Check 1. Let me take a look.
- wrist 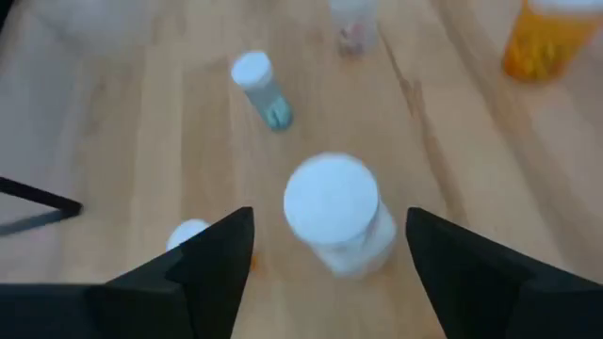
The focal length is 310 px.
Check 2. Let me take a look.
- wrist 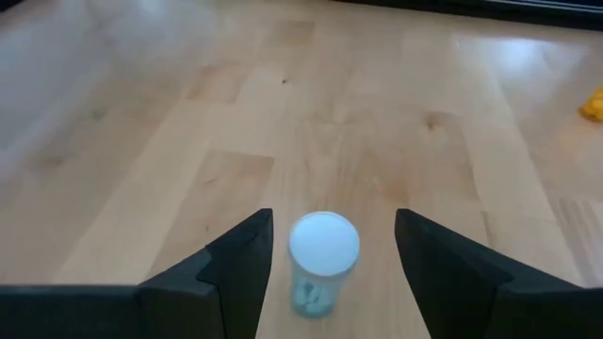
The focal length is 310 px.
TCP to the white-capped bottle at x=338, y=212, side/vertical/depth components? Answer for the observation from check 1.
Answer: 0.3 centimetres to the right / 0.1 centimetres up / 0.9 centimetres forward
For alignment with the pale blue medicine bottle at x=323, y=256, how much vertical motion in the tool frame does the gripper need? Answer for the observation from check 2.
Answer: 0.6 centimetres down
